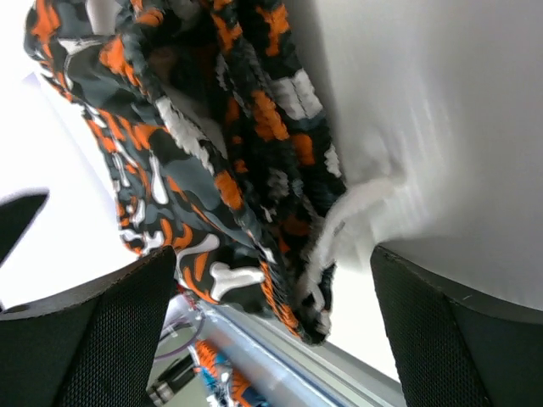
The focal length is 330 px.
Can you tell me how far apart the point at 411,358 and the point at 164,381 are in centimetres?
126.3

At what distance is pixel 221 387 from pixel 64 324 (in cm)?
88.9

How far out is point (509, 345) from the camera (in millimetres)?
64

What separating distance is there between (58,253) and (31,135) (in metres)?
0.27

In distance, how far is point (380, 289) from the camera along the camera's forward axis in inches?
5.25

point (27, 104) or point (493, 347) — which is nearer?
point (493, 347)

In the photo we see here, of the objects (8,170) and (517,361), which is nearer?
(517,361)

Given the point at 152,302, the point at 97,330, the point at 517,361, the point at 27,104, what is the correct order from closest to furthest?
1. the point at 517,361
2. the point at 97,330
3. the point at 152,302
4. the point at 27,104

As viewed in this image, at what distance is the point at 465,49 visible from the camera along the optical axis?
86 mm

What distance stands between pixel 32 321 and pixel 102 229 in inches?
32.23

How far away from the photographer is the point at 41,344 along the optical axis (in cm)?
6.9

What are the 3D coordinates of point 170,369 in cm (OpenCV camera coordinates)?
(-38.3, 59.5, 116.4)

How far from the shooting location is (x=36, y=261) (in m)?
0.72

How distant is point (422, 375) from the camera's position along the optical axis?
0.323 feet

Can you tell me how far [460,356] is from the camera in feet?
0.26

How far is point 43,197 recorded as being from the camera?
0.18 m

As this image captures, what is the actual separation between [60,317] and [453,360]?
9.6cm

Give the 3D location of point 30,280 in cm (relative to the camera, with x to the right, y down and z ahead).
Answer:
(-55.3, 17.1, 71.8)

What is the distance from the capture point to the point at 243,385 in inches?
28.30

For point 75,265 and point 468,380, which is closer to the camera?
point 468,380

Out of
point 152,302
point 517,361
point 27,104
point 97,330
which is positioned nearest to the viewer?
point 517,361

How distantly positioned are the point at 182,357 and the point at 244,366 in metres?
0.65

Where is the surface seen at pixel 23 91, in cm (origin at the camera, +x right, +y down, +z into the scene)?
(-49.2, -21.7, 62.3)
